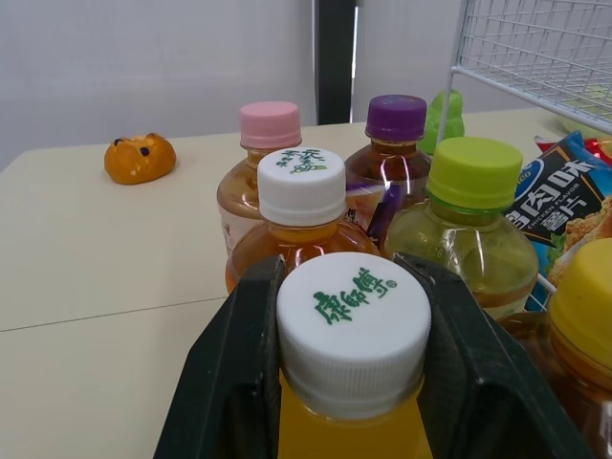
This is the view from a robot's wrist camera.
| the orange drink bottle at (352,316) depth estimate | 2.9 in |
| distance camera to pixel (313,176) | 4.5 in |
